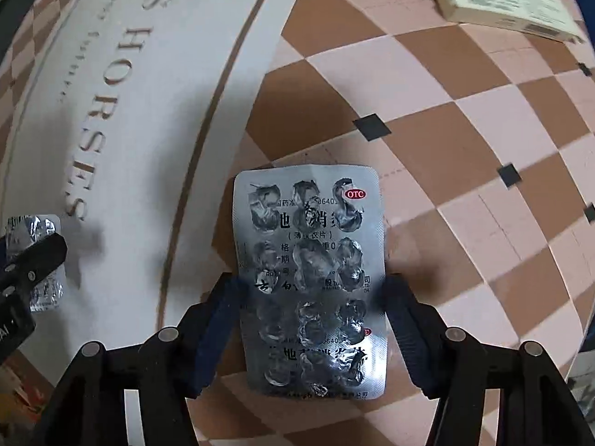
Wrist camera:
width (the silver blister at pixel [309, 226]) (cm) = 5.4
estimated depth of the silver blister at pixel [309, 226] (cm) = 11.5
